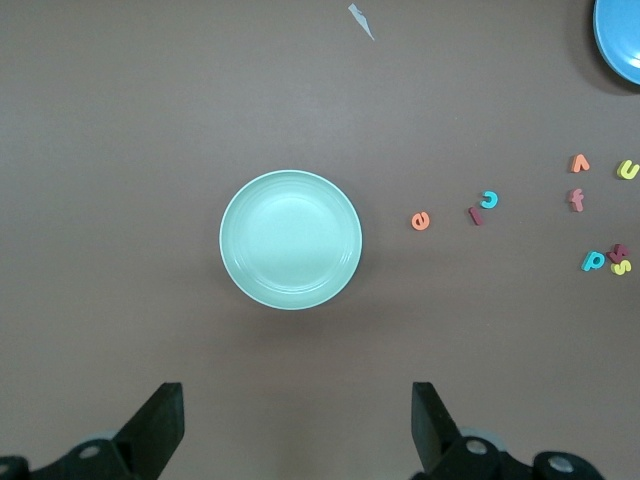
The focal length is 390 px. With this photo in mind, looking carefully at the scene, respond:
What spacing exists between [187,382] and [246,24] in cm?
52.5

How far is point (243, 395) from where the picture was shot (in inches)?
23.71

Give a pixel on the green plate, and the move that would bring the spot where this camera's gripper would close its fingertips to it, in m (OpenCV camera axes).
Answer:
(289, 241), offset (-0.038, -0.066, 0.393)

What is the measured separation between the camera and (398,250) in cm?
57.1

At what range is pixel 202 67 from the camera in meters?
0.520

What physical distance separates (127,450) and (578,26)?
680mm

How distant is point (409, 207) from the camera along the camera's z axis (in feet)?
1.838

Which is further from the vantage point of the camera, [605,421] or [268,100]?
[605,421]

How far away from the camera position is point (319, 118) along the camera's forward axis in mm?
536

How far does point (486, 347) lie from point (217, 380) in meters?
0.420

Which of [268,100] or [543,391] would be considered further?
[543,391]

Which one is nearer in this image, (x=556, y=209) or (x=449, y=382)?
(x=556, y=209)

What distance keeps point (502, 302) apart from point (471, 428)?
0.700ft

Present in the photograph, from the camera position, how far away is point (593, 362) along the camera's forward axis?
1.996ft

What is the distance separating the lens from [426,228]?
566 millimetres

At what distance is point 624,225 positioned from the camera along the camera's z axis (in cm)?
57.3

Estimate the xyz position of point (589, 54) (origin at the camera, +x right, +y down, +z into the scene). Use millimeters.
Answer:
(368, -263, 532)

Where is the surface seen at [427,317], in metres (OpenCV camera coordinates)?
(0.159, 0.111, 0.589)
